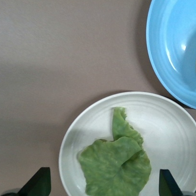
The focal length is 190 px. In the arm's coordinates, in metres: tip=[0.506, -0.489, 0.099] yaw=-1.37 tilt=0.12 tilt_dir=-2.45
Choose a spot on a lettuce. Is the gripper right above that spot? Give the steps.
Lettuce: pixel (115, 171)
Going straight down, the gripper lands at: (105, 141)
Gap right in the image ≈ 0.013 m
Gap up in the image ≈ -0.041 m
Image right, in the arm's axes = (cos(yaw), sin(yaw)) = (cos(-1.37), sin(-1.37)) = (0.199, -0.980)
Image up, in the arm's axes = (-sin(yaw), cos(yaw)) = (0.980, 0.199)
Move = gap right × image right + gap up × image up = 0.013 × (0.199, -0.980) + (-0.041) × (0.980, 0.199) = (-0.038, -0.021) m
Goal = tip + move = (0.506, -0.489) + (-0.038, -0.021) = (0.468, -0.510) m
Length of the move = √((-0.038)² + (-0.021)²) = 0.043 m
Lined up (within 0.02 m)? 0.043 ≥ 0.02, so no
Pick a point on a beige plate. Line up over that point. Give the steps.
Beige plate: pixel (174, 130)
Going straight down, the gripper lands at: (105, 141)
Gap right in the image ≈ 0.097 m
Gap up in the image ≈ 0.012 m
Image right, in the arm's axes = (cos(yaw), sin(yaw)) = (cos(-1.37), sin(-1.37)) = (0.199, -0.980)
Image up, in the arm's axes = (-sin(yaw), cos(yaw)) = (0.980, 0.199)
Move = gap right × image right + gap up × image up = 0.097 × (0.199, -0.980) + 0.012 × (0.980, 0.199) = (0.031, -0.093) m
Goal = tip + move = (0.506, -0.489) + (0.031, -0.093) = (0.537, -0.582) m
Length of the move = √(0.031² + (-0.093)²) = 0.098 m
Lined up before moving (within 0.02 m)? 0.098 ≥ 0.02, so no
